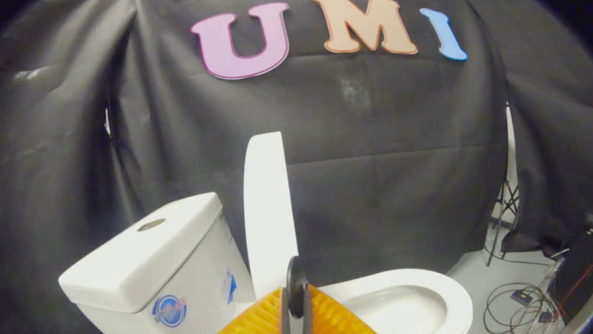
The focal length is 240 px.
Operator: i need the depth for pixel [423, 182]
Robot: 75.7 cm
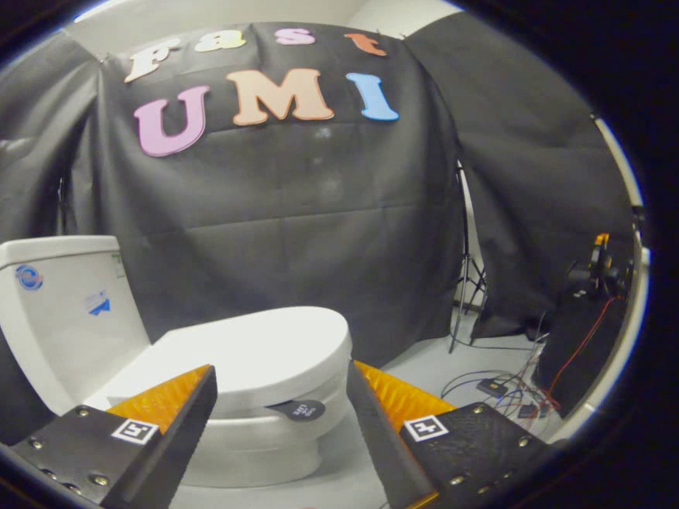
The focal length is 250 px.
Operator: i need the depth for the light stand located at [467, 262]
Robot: 112.4 cm
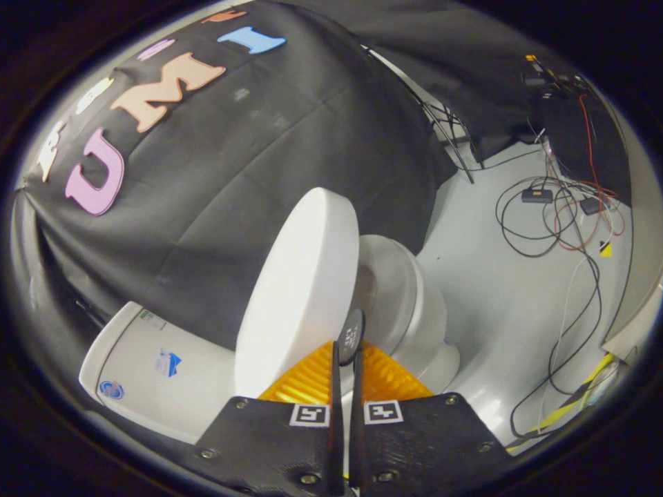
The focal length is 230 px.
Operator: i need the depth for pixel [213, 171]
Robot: 59.9 cm
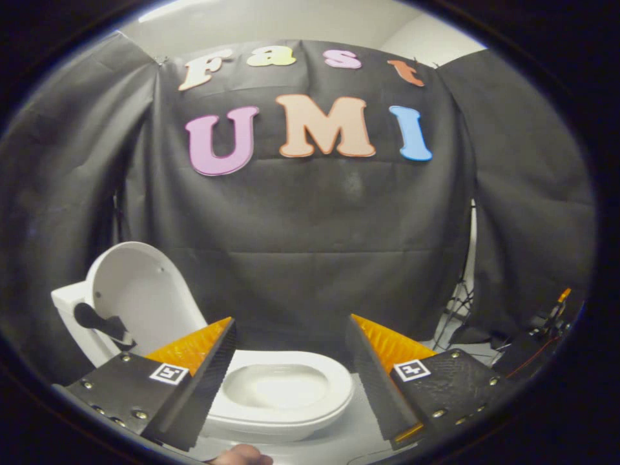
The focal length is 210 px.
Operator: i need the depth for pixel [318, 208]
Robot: 76.6 cm
